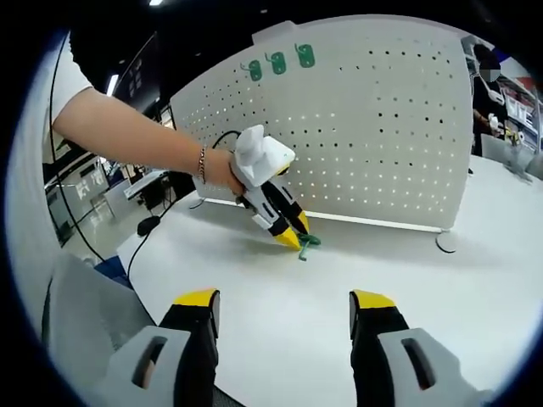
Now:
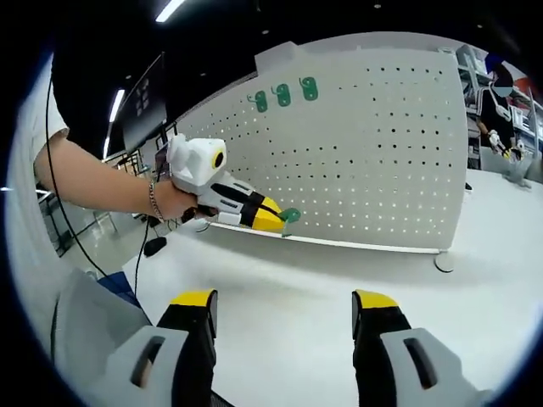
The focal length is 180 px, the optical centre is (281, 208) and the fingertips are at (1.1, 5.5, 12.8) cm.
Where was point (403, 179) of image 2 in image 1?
[405, 150]
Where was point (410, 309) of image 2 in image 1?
[410, 292]
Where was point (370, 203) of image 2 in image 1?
[369, 175]
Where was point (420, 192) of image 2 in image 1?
[423, 165]
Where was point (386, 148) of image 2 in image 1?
[387, 117]
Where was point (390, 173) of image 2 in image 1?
[391, 144]
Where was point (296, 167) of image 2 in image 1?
[291, 135]
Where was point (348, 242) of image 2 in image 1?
[346, 216]
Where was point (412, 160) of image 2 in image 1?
[415, 132]
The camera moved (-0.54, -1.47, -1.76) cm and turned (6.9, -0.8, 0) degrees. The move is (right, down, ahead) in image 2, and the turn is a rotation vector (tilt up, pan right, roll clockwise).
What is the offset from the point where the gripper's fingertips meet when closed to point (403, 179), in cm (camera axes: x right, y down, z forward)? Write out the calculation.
Same point in image 1: (405, 150)
Lens distortion: too large to triangulate
Depth by eye ≈ 24.7 cm
Right of the camera ≈ 20.4 cm
Down from the camera ≈ -4.8 cm
From the fingertips = (right, down, depth) − fingertips = (20.4, -4.8, 24.7) − (1.1, 5.5, 12.8) = (19.3, -10.3, 11.9) cm
Between the fingers? no
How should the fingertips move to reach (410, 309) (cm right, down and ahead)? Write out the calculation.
Same point in image 1: (410, 292)
Lens distortion: too large to triangulate
Depth by eye ≈ 18.2 cm
Right of the camera ≈ 19.0 cm
Down from the camera ≈ 15.0 cm
From the fingertips = (right, down, depth) − fingertips = (19.0, 15.0, 18.2) − (1.1, 5.5, 12.8) = (17.9, 9.5, 5.4) cm
Between the fingers? no
